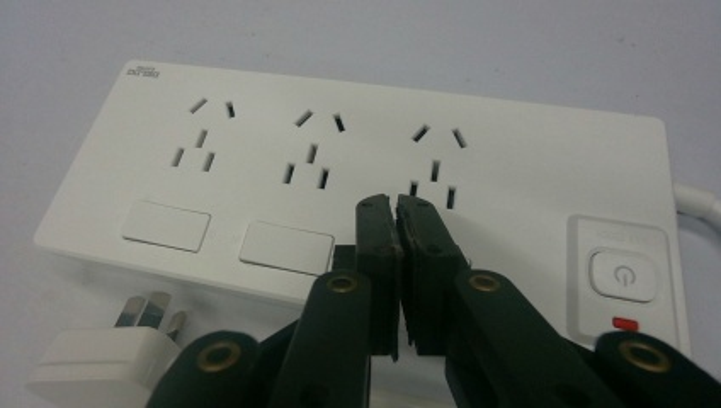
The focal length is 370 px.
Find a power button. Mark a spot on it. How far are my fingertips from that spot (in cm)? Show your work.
Where the fingertips would meet: at (389, 225), depth ≈ 11.2 cm
Power button: at (621, 272), depth ≈ 10.9 cm
Ahead = object depth − fingertip depth = 10.9 − 11.2 = -0.3 cm
Right of the fingertips ≈ 6.9 cm
Down from the fingertips ≈ 1.4 cm
Total distance = √(ahead² + right² + down²) = √((-0.3)² + 6.9² + 1.4²) = 7.0 cm
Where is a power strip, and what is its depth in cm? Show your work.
Location: (232, 162)
Edges: (72, 165), (676, 238)
Size in pixels = √((676 − 72)² + (238 − 165)²) = 608 px
Physical size ≈ 21.2 cm
Distance from the camera = focal length × physical size / size in pixels = 370 × 21.2 / 608 = 12.9 cm
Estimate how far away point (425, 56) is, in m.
0.18
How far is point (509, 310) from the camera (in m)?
0.06
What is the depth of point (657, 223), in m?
0.12
